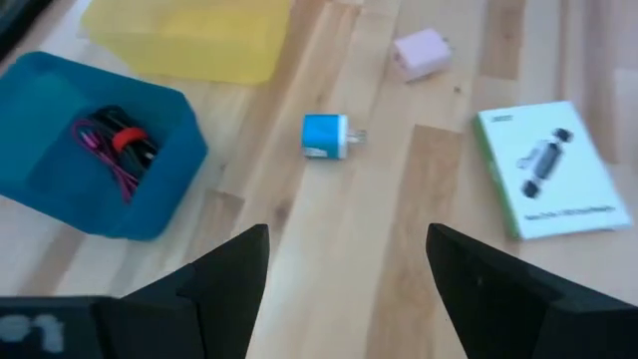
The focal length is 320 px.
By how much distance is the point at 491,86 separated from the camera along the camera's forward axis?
0.326 meters

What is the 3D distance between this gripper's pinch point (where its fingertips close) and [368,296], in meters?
0.166

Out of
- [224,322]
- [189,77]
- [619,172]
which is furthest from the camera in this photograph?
[189,77]

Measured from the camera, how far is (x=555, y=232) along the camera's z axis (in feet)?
0.821

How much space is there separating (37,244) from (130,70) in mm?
204

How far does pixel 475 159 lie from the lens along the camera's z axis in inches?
11.65

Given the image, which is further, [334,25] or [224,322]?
[334,25]

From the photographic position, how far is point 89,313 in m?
0.034

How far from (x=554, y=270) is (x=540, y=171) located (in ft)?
0.267

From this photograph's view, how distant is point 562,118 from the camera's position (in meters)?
0.289

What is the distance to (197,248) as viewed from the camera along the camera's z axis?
281mm

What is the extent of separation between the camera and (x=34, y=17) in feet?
1.341

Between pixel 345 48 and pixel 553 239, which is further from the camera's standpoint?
pixel 345 48

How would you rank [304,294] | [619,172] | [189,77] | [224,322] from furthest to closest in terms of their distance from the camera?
[189,77] > [619,172] > [304,294] > [224,322]

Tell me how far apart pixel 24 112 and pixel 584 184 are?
507 millimetres

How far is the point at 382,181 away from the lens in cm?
29.3

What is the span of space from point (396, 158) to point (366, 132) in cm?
3.9

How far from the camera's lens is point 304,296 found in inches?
10.22

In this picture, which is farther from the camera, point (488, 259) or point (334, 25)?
point (334, 25)

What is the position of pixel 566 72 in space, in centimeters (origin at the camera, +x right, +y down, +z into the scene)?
(25.3, -11.3, 32.9)

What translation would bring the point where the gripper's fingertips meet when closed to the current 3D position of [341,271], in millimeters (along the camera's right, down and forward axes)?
(6, 54, 156)

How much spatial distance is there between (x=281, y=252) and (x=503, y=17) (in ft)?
1.169

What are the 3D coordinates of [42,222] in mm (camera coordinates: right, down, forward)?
(-262, 38, 300)

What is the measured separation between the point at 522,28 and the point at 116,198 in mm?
460

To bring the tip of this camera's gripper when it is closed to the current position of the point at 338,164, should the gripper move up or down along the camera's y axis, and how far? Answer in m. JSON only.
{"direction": "up", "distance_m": 0.036}

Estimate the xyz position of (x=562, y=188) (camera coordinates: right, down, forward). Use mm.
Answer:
(199, 5, 263)

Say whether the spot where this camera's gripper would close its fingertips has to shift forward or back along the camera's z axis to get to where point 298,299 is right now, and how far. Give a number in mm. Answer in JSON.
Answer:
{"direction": "forward", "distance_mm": 149}
